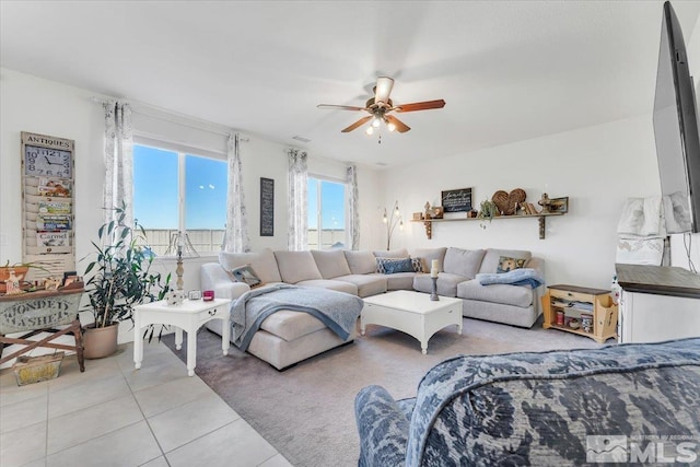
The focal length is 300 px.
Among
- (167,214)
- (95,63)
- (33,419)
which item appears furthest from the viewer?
(167,214)

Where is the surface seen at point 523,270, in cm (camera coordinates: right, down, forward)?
(221, 47, 377)

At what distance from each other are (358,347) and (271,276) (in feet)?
5.29

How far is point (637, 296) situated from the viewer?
58.2 inches

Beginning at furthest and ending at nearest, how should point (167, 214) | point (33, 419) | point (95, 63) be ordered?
point (167, 214) > point (95, 63) > point (33, 419)

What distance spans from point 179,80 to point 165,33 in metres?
0.70

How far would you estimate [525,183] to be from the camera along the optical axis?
4.51 meters

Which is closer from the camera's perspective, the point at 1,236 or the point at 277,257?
the point at 1,236

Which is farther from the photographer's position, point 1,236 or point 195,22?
point 1,236

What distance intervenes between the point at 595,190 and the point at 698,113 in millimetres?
2502

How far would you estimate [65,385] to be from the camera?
220 cm

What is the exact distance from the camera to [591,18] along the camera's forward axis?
195 centimetres

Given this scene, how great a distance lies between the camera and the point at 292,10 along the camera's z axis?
6.20ft

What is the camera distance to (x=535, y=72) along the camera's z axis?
2.60m

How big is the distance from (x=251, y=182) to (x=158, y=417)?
3.11 m

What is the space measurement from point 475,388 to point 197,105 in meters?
3.83

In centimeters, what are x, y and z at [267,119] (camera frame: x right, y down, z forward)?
(-103, -142, 369)

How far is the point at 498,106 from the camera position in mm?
3283

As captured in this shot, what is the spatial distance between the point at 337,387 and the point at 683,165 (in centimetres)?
231

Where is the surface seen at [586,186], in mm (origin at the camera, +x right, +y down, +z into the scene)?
(3172, -630, 3963)

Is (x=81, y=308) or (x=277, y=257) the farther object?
(x=277, y=257)

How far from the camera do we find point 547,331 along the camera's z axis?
11.3 feet

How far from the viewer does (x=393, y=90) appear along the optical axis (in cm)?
287
